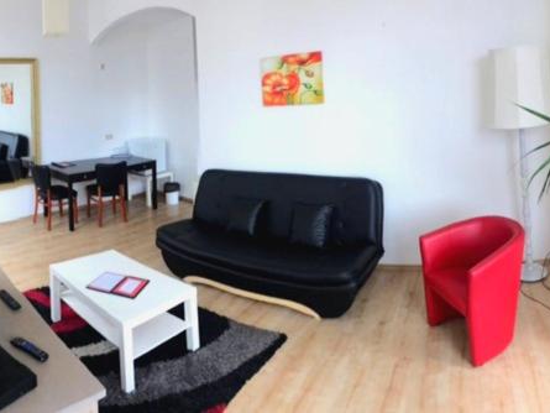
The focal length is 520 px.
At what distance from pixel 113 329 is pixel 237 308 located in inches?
43.4

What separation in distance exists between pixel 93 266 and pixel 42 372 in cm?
167

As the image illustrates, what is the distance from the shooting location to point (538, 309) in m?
3.69

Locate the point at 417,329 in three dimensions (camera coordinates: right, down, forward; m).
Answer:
(0.93, 0.81, 3.48)

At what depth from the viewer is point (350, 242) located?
412cm

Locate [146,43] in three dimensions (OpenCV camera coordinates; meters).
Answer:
(-1.90, -2.40, 7.58)

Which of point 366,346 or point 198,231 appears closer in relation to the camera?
point 366,346

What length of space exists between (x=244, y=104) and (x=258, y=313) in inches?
84.1

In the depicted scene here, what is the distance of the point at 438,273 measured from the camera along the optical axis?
3365 millimetres

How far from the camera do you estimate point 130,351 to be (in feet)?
9.02

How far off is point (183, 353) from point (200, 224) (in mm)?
1694

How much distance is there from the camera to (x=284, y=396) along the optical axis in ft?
9.09

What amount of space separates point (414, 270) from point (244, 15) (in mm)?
2762

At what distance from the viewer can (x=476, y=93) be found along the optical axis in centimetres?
413

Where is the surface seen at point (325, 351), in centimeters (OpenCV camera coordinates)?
(31, 90, 323)

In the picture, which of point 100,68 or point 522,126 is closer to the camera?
point 522,126

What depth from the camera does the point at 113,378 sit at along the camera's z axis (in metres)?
2.91

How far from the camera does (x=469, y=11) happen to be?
13.2ft

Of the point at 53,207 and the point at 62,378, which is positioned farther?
the point at 53,207

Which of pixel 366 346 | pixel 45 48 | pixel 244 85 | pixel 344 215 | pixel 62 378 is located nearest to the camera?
pixel 62 378

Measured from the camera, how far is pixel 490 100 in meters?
4.01

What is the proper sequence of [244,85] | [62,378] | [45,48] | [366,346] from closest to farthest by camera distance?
[62,378], [366,346], [244,85], [45,48]

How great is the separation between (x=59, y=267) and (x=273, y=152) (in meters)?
2.23
